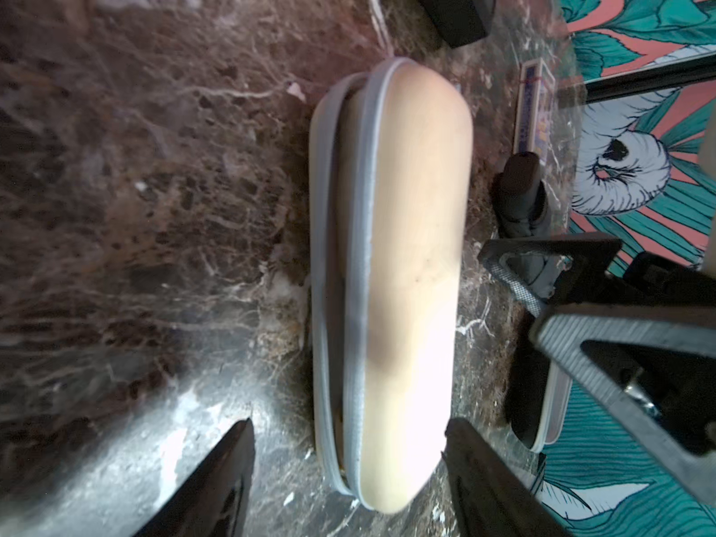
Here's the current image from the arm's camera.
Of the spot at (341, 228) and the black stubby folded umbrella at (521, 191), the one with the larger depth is the black stubby folded umbrella at (521, 191).
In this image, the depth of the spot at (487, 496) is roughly seven centimetres.
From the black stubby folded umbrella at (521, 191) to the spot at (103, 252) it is twenty-nine centimetres.
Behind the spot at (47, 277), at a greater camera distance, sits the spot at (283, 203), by five centimetres.
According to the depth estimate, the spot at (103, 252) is eight centimetres from the camera.
